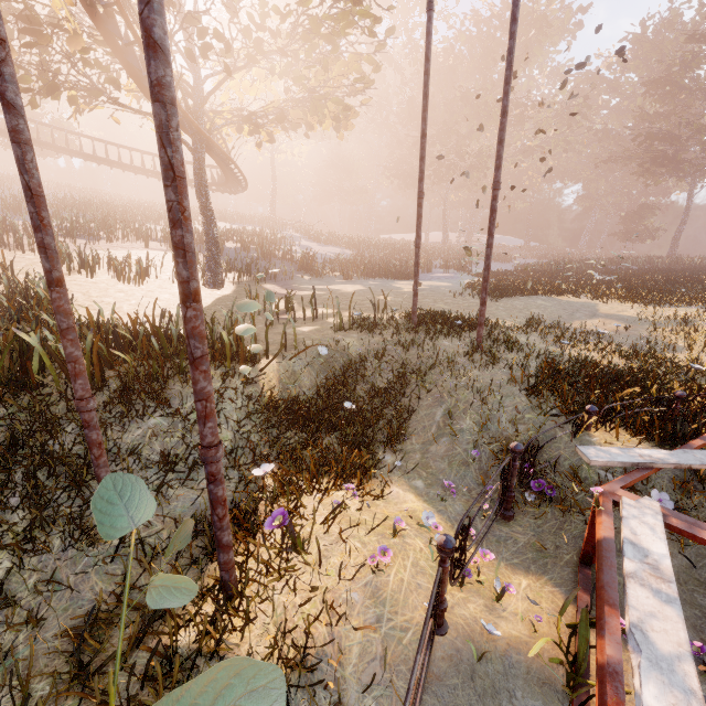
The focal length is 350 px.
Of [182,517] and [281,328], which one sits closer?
[182,517]

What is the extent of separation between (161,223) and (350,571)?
3688cm

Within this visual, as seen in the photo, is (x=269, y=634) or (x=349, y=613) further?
(x=349, y=613)

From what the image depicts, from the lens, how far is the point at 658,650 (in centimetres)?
225

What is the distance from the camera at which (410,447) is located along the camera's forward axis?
6551mm

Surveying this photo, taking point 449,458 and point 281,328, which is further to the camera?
point 281,328

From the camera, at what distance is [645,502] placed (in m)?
3.51

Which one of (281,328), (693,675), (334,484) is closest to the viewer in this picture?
(693,675)

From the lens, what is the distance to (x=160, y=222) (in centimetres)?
3559

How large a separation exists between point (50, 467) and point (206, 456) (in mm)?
3212

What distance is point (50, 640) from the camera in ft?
11.2

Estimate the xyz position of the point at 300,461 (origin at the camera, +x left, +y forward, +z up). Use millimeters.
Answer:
(900, 6066, -1867)

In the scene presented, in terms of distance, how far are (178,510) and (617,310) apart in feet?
56.7

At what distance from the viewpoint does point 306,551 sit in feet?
12.6

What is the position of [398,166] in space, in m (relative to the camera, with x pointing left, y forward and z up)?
(-6.69, 51.56, 27.31)

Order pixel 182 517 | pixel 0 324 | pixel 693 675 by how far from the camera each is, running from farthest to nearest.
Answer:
pixel 0 324
pixel 182 517
pixel 693 675

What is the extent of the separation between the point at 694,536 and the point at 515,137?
64516 mm

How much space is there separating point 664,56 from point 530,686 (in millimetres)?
82101

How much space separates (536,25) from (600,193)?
2930 centimetres

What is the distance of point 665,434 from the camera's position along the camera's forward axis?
5344 mm

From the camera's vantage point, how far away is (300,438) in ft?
20.0

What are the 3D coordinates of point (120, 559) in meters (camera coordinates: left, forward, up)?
(2.74, 4.17, -2.44)

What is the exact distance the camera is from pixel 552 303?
52.6 feet
